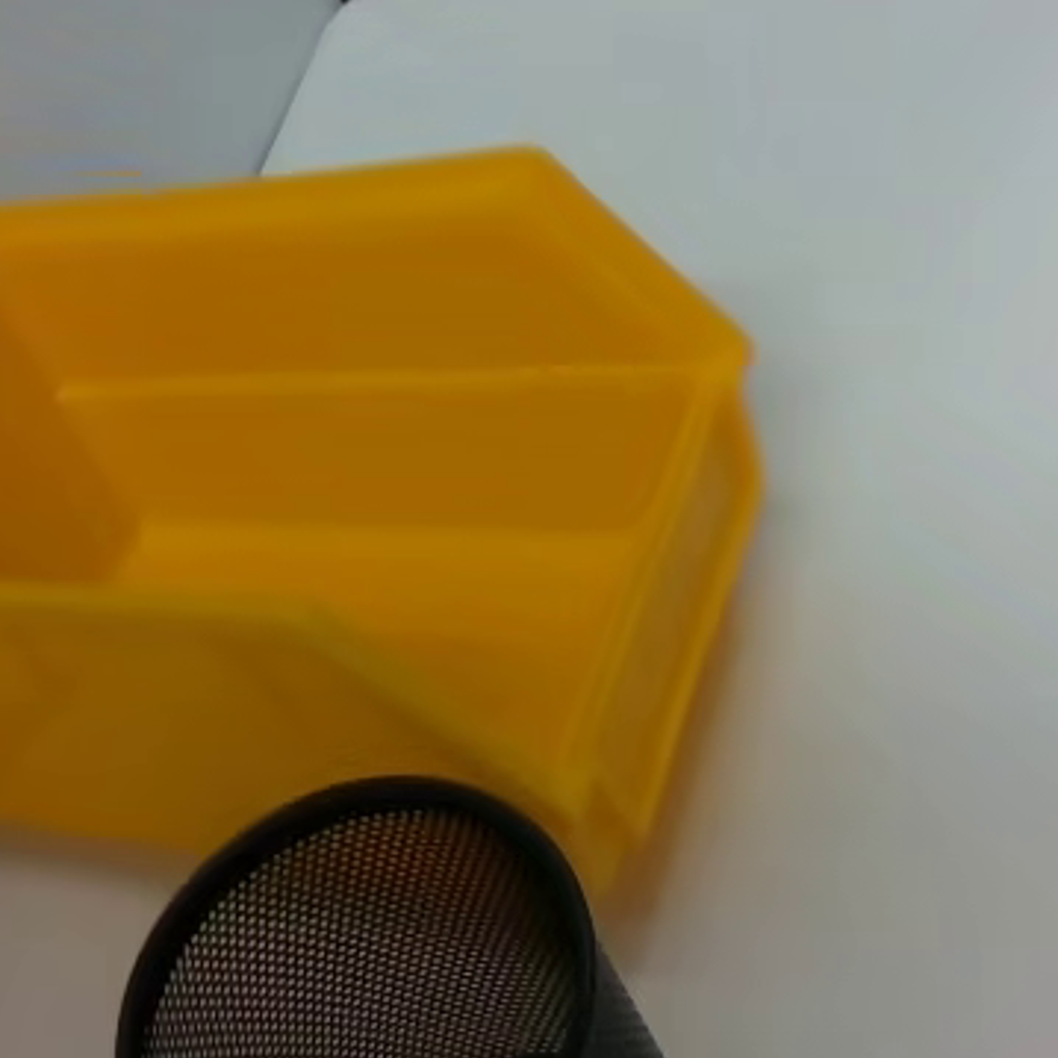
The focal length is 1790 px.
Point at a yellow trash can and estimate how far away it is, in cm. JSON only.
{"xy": [207, 505], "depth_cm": 54.4}
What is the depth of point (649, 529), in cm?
39.8
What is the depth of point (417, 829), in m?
0.32
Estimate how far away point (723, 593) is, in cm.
41.7
